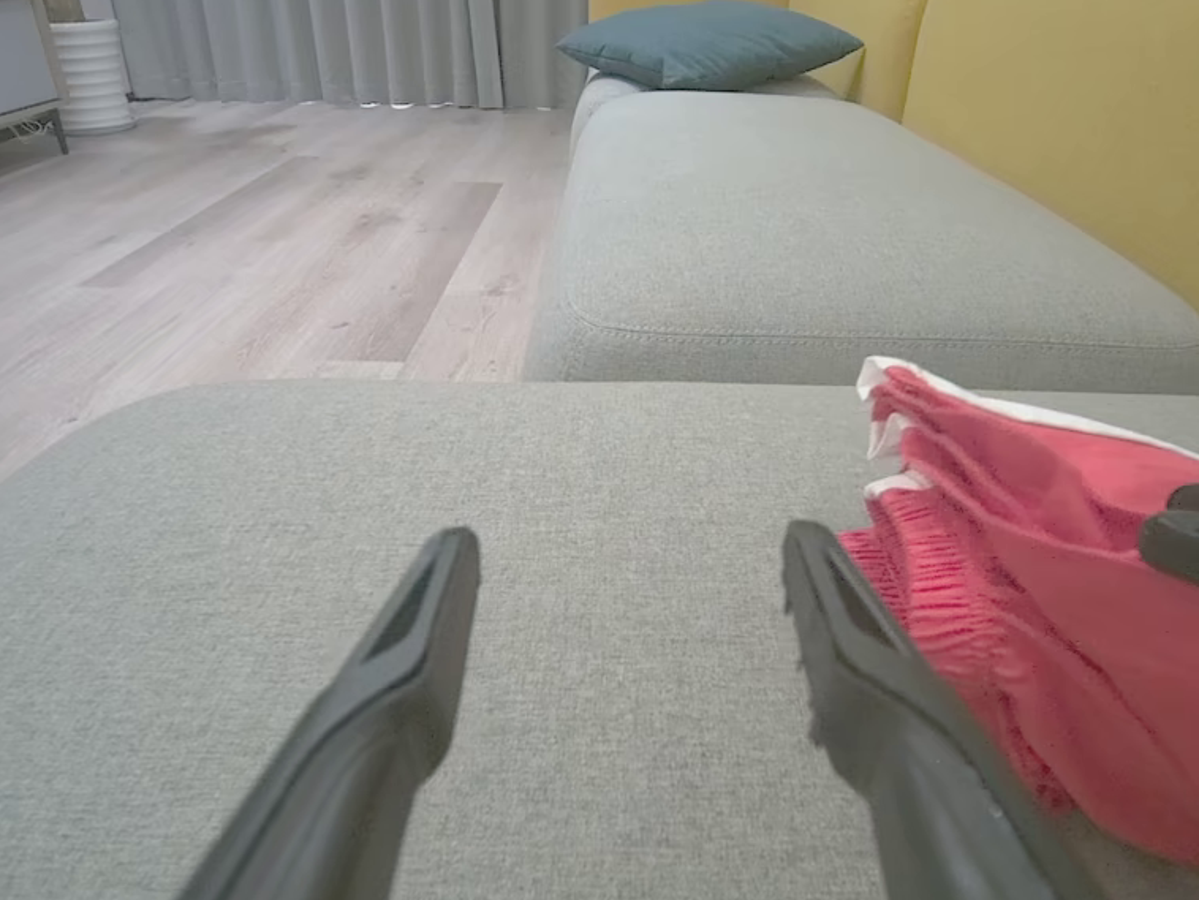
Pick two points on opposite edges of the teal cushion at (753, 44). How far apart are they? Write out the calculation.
Physical size ≈ 64.9 cm
Opposite edges: (559, 44), (861, 44)
Size in the image = 861 − 559 = 302 px
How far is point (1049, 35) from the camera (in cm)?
95.5
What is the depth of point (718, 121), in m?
1.144
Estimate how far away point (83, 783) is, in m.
0.203
